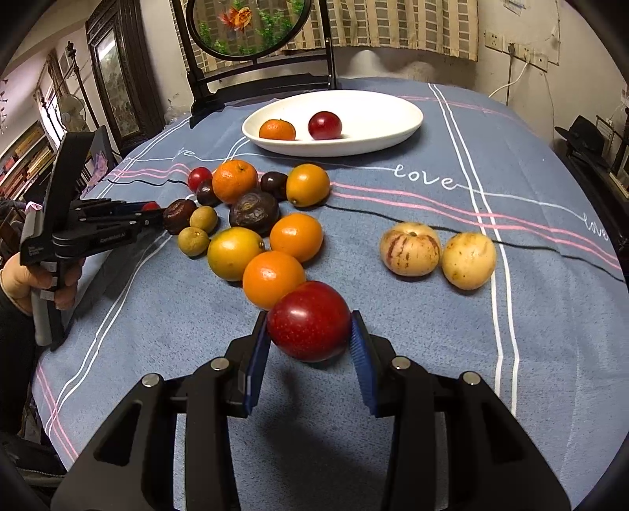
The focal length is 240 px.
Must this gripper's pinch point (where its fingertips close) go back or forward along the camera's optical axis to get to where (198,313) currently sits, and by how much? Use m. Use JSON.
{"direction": "forward", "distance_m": 0.026}

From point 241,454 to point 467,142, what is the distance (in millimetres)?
392

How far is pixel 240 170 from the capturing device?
210 mm

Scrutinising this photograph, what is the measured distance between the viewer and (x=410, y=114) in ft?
0.94

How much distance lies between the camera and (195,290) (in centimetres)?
17.1

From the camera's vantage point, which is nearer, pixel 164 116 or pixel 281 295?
pixel 281 295

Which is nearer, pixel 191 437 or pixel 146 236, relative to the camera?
pixel 191 437

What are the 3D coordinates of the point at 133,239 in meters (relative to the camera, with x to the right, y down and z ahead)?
(-0.153, -0.015, 0.166)

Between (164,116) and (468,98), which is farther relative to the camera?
(164,116)

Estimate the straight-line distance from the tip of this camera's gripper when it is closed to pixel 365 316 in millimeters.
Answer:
33

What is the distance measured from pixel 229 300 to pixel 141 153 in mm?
490

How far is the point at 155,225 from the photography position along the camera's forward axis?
214mm

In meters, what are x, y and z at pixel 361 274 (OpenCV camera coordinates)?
(0.034, 0.012, 0.161)

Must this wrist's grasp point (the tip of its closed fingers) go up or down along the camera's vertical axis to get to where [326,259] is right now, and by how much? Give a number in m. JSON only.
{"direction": "up", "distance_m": 0.034}

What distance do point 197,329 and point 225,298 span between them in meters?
0.03

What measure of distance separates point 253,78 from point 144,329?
1.32 meters

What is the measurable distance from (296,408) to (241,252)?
10.1 centimetres

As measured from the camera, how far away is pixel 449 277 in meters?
0.14

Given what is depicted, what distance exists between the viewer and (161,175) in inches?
12.56

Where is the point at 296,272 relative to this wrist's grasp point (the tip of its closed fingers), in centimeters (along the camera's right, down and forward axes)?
(-1.0, -2.7, 0.8)

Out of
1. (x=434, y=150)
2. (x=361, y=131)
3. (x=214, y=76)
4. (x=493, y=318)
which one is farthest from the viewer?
(x=214, y=76)

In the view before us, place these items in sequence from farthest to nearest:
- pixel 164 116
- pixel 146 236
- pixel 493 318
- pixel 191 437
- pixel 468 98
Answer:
1. pixel 164 116
2. pixel 468 98
3. pixel 146 236
4. pixel 493 318
5. pixel 191 437

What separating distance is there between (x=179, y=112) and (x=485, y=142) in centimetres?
167.0

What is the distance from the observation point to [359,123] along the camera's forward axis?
31.4 cm

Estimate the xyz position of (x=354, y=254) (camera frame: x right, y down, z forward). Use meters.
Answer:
(0.031, -0.001, 0.172)

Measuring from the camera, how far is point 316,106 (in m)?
0.37

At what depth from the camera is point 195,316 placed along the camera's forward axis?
6.07 inches
